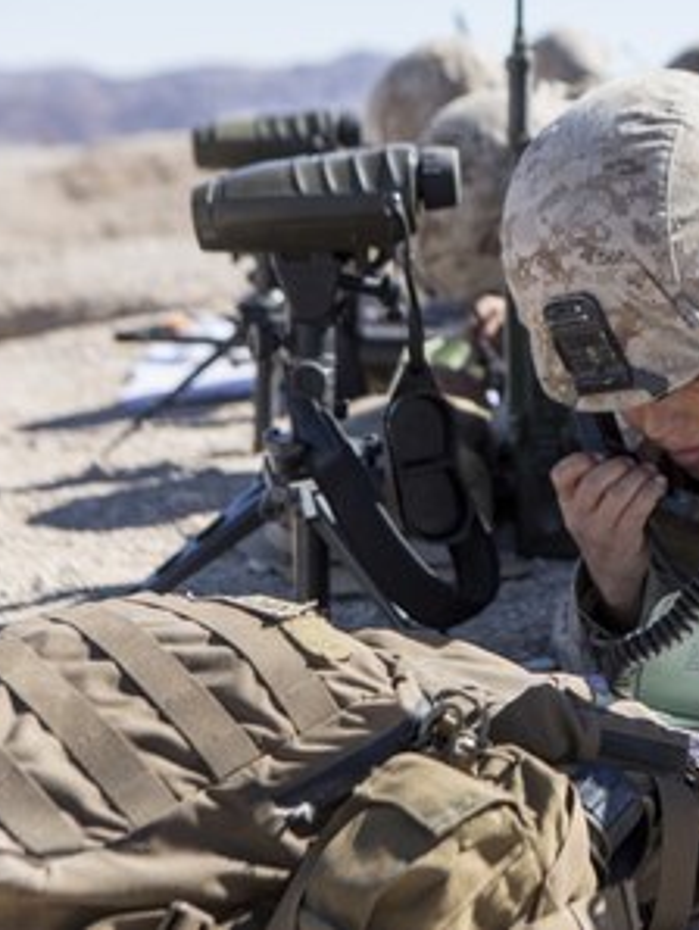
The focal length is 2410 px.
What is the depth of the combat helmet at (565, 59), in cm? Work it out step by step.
Edges: (532, 61), (608, 61)
Real size ~ 33.9 cm
Apparent size = 608 - 532 = 76 px
Depth = focal length * real size / apparent size = 2410 * 33.9 / 76 = 1075.0 cm
